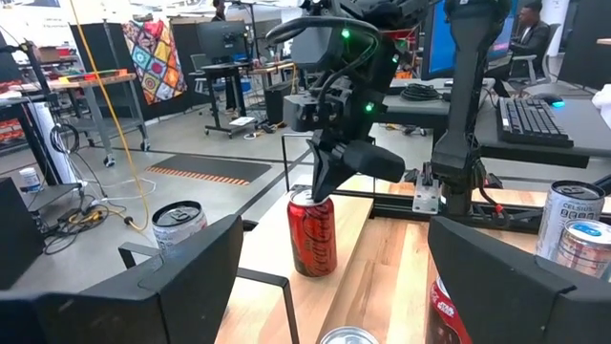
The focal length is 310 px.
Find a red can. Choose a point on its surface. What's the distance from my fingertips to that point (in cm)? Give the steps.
Where the fingertips would meet: at (336, 229), depth ~ 11.0 cm
Red can: at (312, 232), depth ~ 42.0 cm
Ahead = object depth - fingertip depth = 42.0 - 11.0 = 31.0 cm
Right of the fingertips ~ -0.4 cm
Down from the fingertips ~ 5.9 cm
Total distance = sqrt(ahead**2 + right**2 + down**2) = sqrt(31.0**2 + (-0.4)**2 + 5.9**2) = 31.6 cm
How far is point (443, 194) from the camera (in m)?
0.630
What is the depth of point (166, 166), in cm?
351.5
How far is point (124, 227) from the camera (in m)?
2.382
